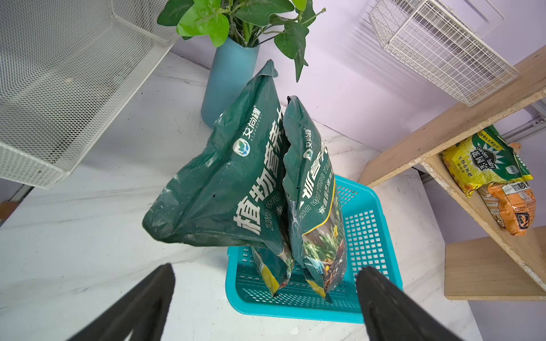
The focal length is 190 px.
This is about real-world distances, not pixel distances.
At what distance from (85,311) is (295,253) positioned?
0.984 ft

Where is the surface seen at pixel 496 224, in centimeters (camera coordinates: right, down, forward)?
(51.8, 12.2, 43.6)

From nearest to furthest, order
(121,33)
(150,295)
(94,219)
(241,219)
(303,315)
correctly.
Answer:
(150,295), (241,219), (303,315), (94,219), (121,33)

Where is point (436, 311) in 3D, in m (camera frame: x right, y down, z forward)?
(0.462, 0.371, 0.528)

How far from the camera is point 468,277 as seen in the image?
0.551 metres

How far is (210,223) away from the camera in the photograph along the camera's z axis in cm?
15.2

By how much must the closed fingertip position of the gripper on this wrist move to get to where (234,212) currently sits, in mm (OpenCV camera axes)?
(-32, -13, 74)

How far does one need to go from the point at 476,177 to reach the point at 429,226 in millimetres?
389

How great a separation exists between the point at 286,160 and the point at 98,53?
1.188 feet

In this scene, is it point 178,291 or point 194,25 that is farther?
point 178,291

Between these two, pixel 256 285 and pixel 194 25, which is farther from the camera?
pixel 256 285

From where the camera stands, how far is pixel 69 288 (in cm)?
26.5

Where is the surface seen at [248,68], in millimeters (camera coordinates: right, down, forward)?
(-42, -178, 366)

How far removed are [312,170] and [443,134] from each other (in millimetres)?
410

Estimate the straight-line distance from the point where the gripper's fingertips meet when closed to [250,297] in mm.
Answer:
218

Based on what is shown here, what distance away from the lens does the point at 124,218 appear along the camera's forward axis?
329 mm

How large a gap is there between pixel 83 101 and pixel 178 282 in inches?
11.49

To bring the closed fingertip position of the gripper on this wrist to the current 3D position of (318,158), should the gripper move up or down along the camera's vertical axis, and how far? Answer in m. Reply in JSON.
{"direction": "up", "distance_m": 0.061}

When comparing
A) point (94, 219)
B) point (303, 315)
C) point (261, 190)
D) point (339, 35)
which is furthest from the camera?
point (339, 35)

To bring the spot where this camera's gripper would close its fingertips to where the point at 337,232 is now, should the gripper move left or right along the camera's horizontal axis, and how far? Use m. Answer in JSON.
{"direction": "right", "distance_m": 0.089}

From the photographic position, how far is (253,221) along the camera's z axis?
18.2 centimetres

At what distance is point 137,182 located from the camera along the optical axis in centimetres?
36.3

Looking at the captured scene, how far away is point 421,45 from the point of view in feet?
1.581

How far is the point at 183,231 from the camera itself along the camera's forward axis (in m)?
0.141

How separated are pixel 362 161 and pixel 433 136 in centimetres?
25.8

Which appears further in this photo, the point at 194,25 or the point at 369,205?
the point at 369,205

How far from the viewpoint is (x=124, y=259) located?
30.4 cm
